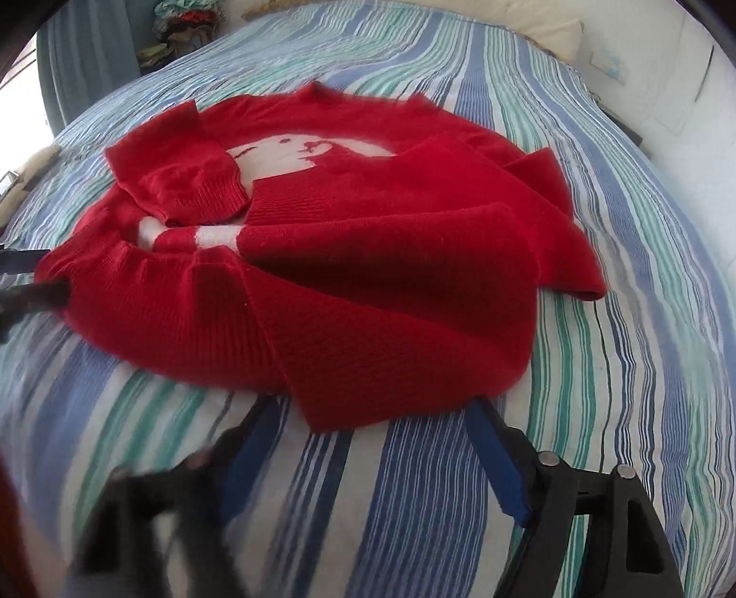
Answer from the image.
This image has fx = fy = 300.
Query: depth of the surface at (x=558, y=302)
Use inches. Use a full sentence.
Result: Relative to the camera, the surface at (x=558, y=302) sits at a depth of 5.8 in.
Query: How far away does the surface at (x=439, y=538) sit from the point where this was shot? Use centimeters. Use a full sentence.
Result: From the lens, the surface at (x=439, y=538) is about 8.6 cm away.
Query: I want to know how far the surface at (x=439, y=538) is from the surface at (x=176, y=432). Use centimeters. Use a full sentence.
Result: The surface at (x=439, y=538) and the surface at (x=176, y=432) sit about 12.1 cm from each other.
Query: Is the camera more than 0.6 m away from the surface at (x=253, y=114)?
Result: no
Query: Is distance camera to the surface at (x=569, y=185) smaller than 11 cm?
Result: no
